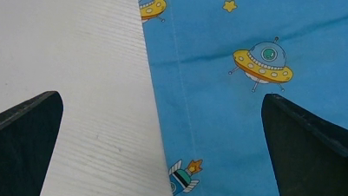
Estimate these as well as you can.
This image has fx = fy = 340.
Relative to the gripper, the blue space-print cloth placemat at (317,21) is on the right.
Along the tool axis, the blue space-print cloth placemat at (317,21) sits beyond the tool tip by 5.9 inches.
